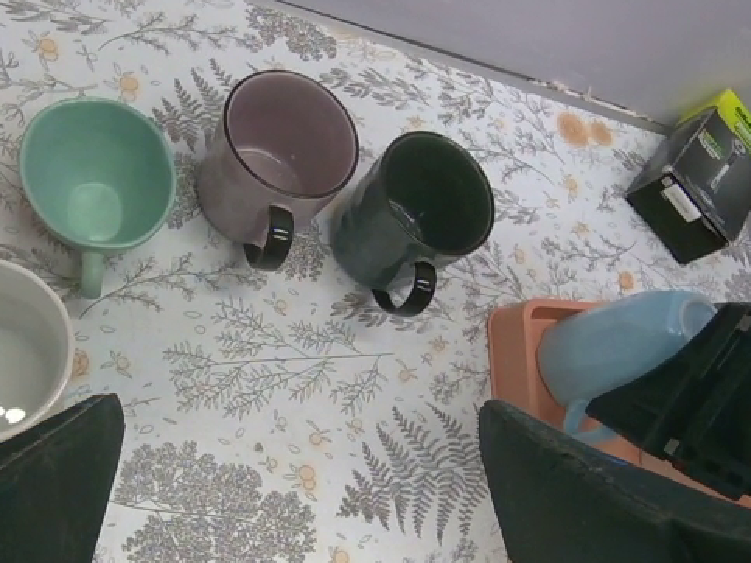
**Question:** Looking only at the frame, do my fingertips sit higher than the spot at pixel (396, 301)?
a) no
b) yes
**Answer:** a) no

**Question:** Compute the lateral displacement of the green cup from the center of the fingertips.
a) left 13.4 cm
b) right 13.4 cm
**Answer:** a) left 13.4 cm

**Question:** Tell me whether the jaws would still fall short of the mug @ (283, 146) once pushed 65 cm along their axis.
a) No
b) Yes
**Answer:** a) No

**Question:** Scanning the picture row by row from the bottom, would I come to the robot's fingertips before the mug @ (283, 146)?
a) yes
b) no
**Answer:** a) yes

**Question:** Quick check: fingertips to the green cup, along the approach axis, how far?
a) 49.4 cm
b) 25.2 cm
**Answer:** b) 25.2 cm

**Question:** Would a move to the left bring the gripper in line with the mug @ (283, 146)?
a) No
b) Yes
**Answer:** b) Yes

